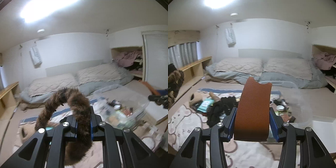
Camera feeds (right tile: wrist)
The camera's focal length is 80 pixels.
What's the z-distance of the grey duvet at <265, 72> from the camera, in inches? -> The grey duvet at <265, 72> sits about 35.1 inches away.
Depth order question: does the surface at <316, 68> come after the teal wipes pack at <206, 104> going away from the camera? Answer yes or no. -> Yes.
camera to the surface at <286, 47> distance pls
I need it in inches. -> I'd estimate 41.6 inches.
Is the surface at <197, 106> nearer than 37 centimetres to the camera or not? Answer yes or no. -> No.
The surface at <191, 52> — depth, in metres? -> Somewhere near 0.952 metres.
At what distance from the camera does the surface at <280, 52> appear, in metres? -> The surface at <280, 52> sits about 1.109 metres away.
